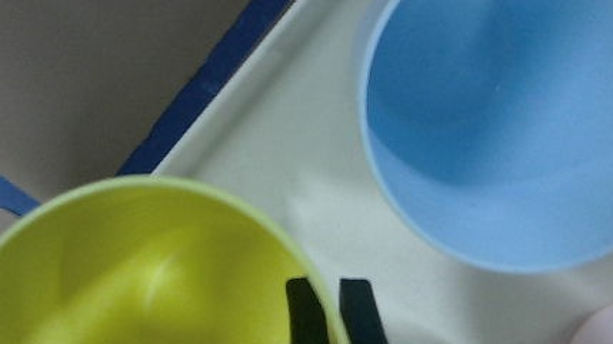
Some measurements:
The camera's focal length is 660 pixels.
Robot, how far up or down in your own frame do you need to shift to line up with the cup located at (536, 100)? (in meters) Up by 0.048 m.
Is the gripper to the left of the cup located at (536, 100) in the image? Yes.
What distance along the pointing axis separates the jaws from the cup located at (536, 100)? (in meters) ~0.039 m.
